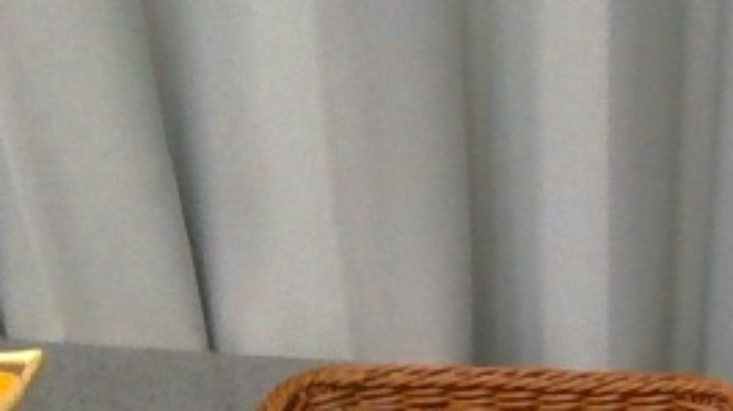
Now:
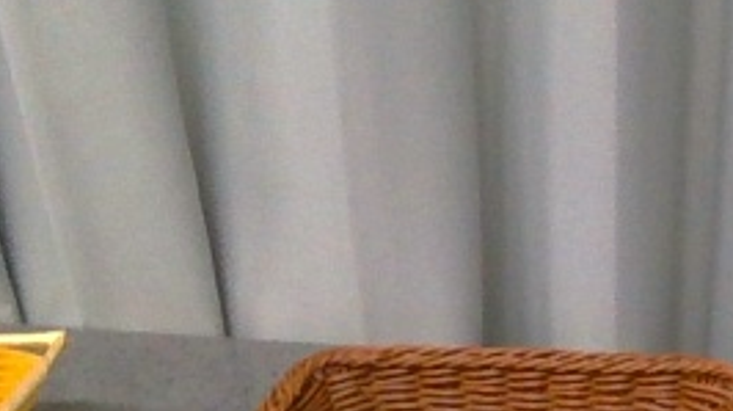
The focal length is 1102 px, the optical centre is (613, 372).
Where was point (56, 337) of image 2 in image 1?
[33, 356]
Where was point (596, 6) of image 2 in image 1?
[587, 15]
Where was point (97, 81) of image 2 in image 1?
[75, 92]
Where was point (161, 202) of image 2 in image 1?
[142, 215]
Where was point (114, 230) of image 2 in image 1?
[94, 243]
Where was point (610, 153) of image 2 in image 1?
[602, 164]
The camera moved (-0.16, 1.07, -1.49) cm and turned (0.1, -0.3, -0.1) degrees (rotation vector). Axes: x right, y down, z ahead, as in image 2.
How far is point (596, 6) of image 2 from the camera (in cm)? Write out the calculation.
Same point in image 1: (587, 15)
Lens distortion: small
With the camera's turn undone = (587, 15) rotated by (-0.1, 0.3, 0.1) degrees = (593, 17)
Shift in y = 17 − 6 = 11 px
Pixels from centre = 17 − 372 = -355 px
Depth = (focal length × move down − pixels from centre × move ahead) / shift = (1102 × 1.07 − (-355) × (-1.49)) / 11 = (1179.14 − 528.95) / 11 = 650.19 / 11 = 59.1 cm
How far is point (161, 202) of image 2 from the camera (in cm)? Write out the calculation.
Same point in image 1: (142, 215)
Lens distortion: small
With the camera's turn undone = (142, 215) rotated by (-0.1, 0.3, 0.1) degrees = (149, 216)
Shift in y = 216 − 202 = 14 px
Pixels from centre = 216 − 372 = -156 px
Depth = (focal length × move down − pixels from centre × move ahead) / shift = (1102 × 1.07 − (-156) × (-1.49)) / 14 = (1179.14 − 232.44) / 14 = 946.7 / 14 = 67.6 cm
